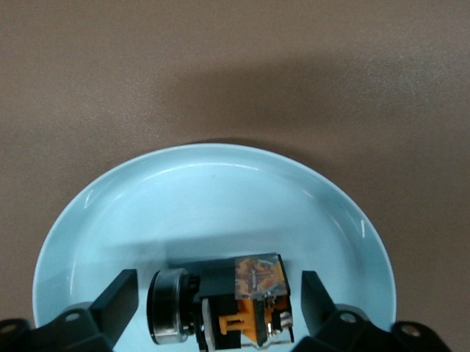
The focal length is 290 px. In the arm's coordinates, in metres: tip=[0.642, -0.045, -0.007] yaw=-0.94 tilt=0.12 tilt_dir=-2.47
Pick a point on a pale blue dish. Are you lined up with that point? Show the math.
Pale blue dish: pixel (183, 198)
Going straight down, the gripper lands at: (219, 286)
Offset right in the picture ≈ -0.016 m
Offset up in the picture ≈ 0.056 m
Picture right, in the arm's axes = (cos(yaw), sin(yaw)) = (cos(-0.94), sin(-0.94)) = (0.590, -0.808)
Picture up, in the arm's axes = (-sin(yaw), cos(yaw)) = (0.808, 0.590)
Move = offset right × picture right + offset up × picture up = -0.016 × (0.590, -0.808) + 0.056 × (0.808, 0.590) = (0.036, 0.046) m
Goal = tip + move = (0.642, -0.045) + (0.036, 0.046) = (0.678, 0.001) m
Distance to move = √(0.036² + 0.046²) = 0.058 m
Lined up (within 0.02 m)? 0.058 ≥ 0.02, so no
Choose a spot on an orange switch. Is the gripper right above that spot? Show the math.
Orange switch: pixel (242, 304)
Going straight down, the gripper lands at: (219, 286)
Offset right in the picture ≈ 0.012 m
Offset up in the picture ≈ 0.013 m, ignoring height (the point only appears below the landing spot because of the viewpoint)
Picture right, in the arm's axes = (cos(yaw), sin(yaw)) = (cos(-0.94), sin(-0.94)) = (0.590, -0.808)
Picture up, in the arm's axes = (-sin(yaw), cos(yaw)) = (0.808, 0.590)
Move = offset right × picture right + offset up × picture up = 0.012 × (0.590, -0.808) + 0.013 × (0.808, 0.590) = (0.018, -0.002) m
Goal = tip + move = (0.642, -0.045) + (0.018, -0.002) = (0.660, -0.047) m
Distance to move = √(0.018² + (-0.002)²) = 0.018 m
Lined up (within 0.02 m)? 0.018 < 0.02, so yes
